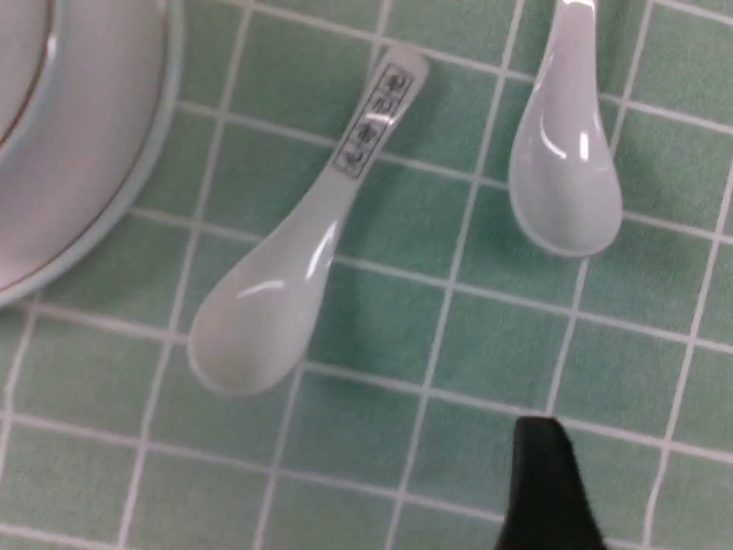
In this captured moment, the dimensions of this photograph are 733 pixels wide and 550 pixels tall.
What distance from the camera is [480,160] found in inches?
10.03

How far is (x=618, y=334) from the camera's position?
0.256 meters

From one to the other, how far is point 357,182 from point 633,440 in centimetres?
14.3

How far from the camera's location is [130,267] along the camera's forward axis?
25.7 cm

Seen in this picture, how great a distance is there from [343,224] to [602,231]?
9.3 centimetres

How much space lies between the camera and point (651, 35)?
253 mm

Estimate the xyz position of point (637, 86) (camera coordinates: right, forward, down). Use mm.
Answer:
(101, 253, -70)

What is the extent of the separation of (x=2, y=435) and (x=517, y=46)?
23.3cm

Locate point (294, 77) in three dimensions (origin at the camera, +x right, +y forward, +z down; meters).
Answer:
(-0.026, 0.255, -0.071)

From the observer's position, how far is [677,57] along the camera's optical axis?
0.253 metres

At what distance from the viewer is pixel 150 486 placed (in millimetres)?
259

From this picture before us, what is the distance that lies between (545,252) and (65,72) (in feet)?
0.583

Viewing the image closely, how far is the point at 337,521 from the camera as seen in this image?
0.851ft

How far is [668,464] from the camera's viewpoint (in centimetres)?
25.7

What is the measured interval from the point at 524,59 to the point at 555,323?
99mm

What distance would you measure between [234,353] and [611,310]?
0.138m

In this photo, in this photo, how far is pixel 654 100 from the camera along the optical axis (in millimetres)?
253

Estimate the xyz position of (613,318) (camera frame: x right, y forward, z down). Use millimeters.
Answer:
(93, 256, 17)
